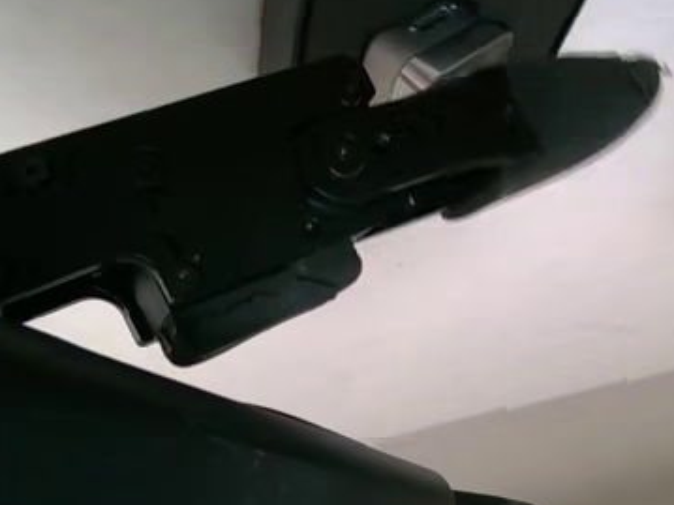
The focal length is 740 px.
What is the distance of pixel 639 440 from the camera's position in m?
1.083

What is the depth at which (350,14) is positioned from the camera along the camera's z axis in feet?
0.633

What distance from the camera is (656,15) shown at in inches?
11.28

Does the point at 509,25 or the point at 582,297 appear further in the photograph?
the point at 582,297

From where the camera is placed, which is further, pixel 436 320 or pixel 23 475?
pixel 436 320

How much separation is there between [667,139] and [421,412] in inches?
15.95

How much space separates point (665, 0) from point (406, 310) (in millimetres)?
253

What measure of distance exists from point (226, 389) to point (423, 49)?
0.370 meters

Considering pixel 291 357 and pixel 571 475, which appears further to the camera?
pixel 571 475

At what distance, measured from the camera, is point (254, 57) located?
256mm

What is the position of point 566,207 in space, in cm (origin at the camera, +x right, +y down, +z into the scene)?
(12.9, -2.6, 41.0)

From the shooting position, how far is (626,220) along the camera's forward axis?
445mm

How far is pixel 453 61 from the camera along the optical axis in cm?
19.8

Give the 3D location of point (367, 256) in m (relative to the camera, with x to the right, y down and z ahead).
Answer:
(0.017, 0.002, 0.400)

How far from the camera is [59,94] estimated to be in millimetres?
251

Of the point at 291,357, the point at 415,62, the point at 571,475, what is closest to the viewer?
the point at 415,62

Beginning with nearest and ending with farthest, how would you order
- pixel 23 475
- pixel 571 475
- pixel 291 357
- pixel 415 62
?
1. pixel 23 475
2. pixel 415 62
3. pixel 291 357
4. pixel 571 475

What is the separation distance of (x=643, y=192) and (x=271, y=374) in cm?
27.2

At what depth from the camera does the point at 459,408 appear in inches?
28.61

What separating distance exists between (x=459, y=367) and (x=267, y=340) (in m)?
0.208

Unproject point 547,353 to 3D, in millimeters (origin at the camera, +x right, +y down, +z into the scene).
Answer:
(188, 91, 646)

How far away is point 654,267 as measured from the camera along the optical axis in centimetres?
52.8

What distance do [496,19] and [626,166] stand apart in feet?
0.682
